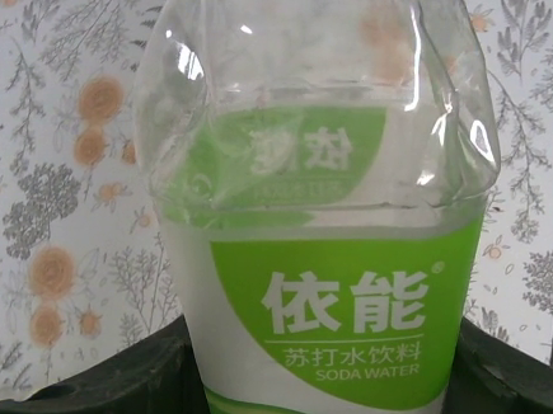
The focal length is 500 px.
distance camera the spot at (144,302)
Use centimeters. About 38.7cm.
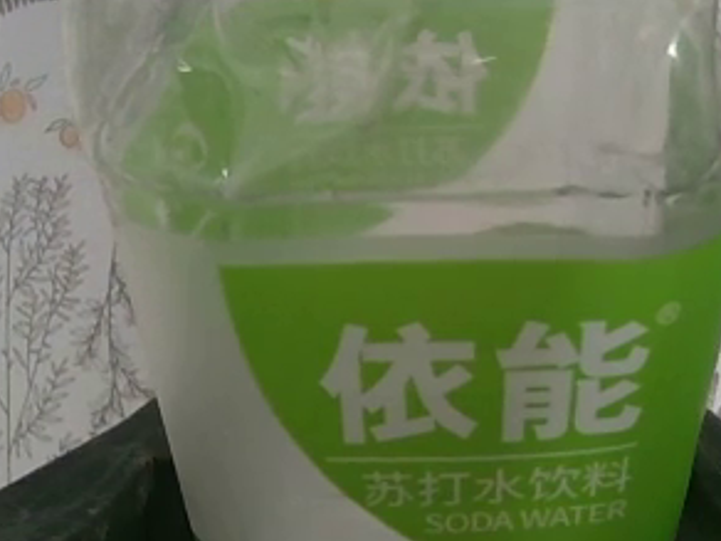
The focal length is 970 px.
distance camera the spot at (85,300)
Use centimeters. About 37.7cm.
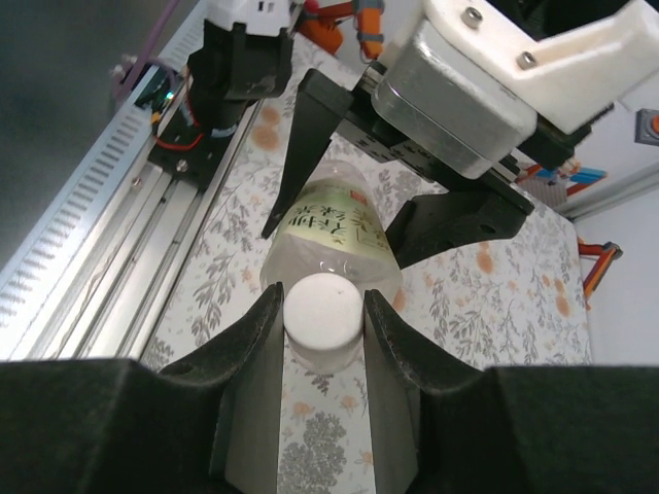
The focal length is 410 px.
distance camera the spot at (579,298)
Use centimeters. About 78.0cm.
